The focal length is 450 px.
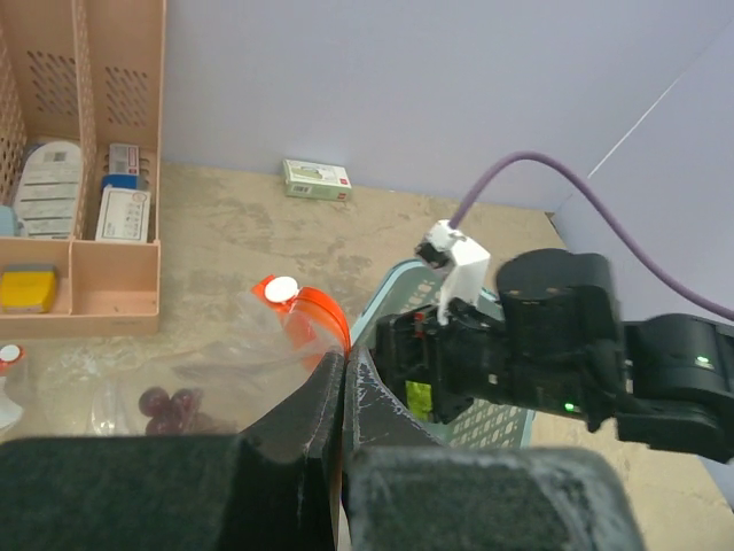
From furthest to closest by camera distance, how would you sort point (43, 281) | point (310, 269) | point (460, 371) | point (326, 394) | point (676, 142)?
point (676, 142), point (310, 269), point (43, 281), point (460, 371), point (326, 394)

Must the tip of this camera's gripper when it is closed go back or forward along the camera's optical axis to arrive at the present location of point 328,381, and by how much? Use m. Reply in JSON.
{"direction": "back", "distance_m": 0.040}

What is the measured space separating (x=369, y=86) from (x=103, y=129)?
392 millimetres

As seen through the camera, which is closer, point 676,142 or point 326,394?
point 326,394

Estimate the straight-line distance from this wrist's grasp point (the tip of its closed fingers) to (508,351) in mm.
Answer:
201

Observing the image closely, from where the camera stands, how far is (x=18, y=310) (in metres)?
0.435

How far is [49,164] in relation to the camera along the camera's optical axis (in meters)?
0.538

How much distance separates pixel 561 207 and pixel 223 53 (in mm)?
809

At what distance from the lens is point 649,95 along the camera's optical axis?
2.800 feet

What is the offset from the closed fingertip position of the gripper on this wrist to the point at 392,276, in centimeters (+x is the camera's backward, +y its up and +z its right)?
(-32.9, 2.8, 2.9)

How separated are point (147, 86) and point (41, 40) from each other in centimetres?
11.6

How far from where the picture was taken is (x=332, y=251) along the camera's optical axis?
2.313ft

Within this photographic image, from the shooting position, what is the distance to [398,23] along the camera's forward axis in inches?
24.60

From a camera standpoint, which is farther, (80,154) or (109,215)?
(109,215)

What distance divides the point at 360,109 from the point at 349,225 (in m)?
0.188

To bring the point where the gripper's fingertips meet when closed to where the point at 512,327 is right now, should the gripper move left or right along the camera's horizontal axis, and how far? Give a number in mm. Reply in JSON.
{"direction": "right", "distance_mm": 97}

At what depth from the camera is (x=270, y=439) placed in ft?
0.244

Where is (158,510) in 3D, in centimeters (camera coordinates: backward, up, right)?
(-2.9, -1.5, -1.4)

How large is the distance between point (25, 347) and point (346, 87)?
53.4cm

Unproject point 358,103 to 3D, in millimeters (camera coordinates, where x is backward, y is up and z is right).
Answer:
(-708, 279, -23)

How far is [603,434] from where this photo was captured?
2.247 ft

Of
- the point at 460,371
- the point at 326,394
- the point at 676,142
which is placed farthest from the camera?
the point at 676,142

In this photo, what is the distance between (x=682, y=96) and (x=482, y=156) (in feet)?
1.253

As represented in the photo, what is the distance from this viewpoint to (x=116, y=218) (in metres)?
0.542

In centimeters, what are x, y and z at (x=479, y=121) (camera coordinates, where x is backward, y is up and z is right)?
(-79.7, 28.4, 19.2)

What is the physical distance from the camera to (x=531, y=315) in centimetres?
27.2
